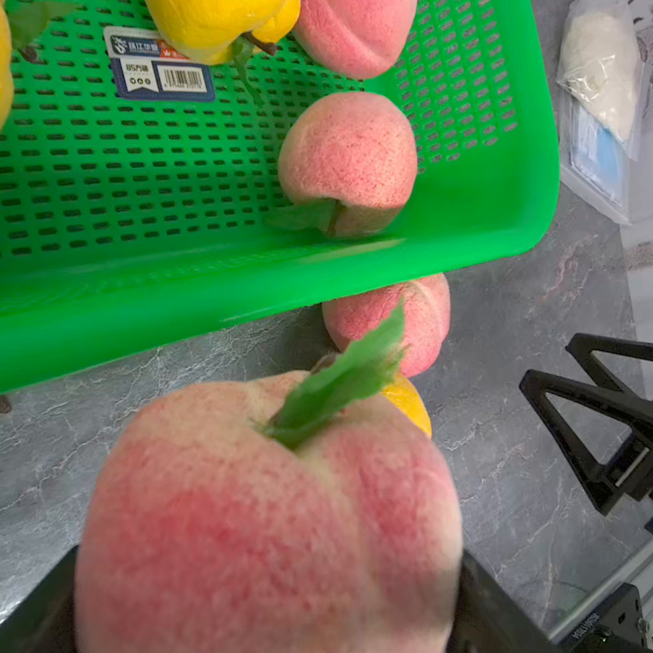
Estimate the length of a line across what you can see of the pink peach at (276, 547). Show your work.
Physical span ≈ 6.7 cm
Edge pixels: (80, 547), (462, 547)
Span in pixels = 462 - 80 = 382 px
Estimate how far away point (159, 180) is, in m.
0.232
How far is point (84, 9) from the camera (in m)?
0.219
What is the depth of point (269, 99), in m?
0.270
